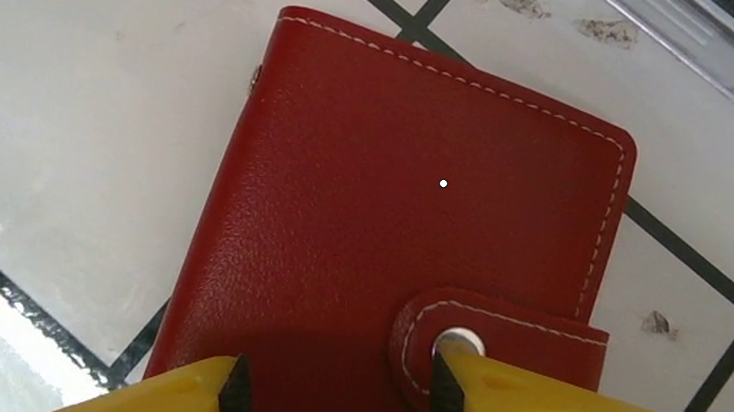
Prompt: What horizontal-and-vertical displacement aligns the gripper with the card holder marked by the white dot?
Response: I'd say 0.8 in to the right and 0.9 in up.

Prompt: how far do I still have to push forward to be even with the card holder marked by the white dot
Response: 1.1 in forward.

